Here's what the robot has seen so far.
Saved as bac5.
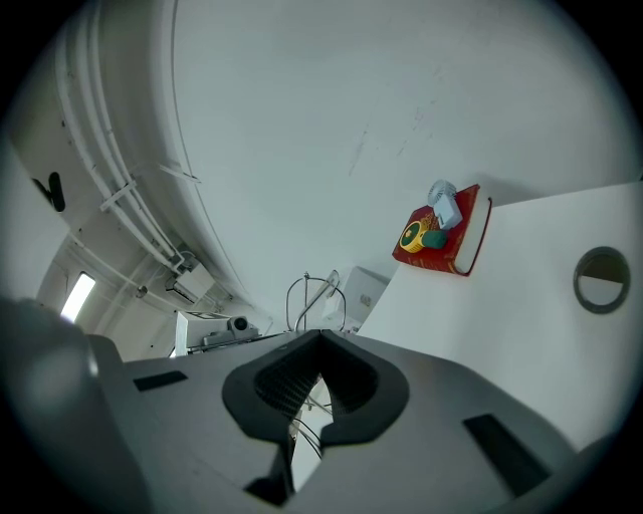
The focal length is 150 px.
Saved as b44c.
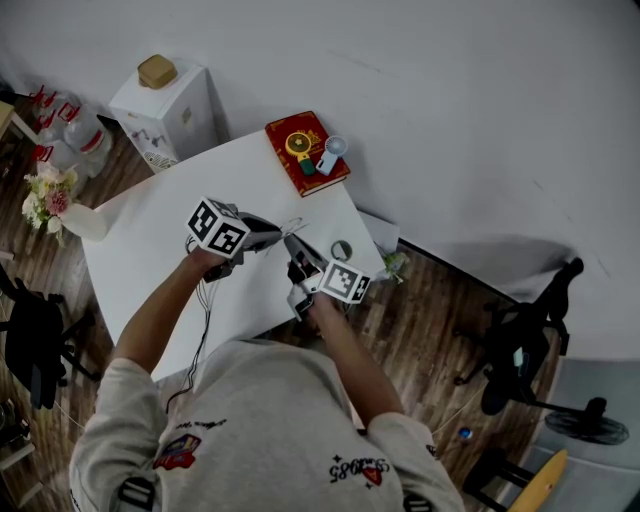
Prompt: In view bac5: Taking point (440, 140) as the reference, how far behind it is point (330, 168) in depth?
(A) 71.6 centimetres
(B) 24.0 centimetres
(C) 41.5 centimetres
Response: B

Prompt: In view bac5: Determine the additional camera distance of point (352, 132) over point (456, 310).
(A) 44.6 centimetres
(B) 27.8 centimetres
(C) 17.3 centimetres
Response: C

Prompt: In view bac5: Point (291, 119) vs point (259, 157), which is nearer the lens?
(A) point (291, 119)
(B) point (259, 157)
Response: A

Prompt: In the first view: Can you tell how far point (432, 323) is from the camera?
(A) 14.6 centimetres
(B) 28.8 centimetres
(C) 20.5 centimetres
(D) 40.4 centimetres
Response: B

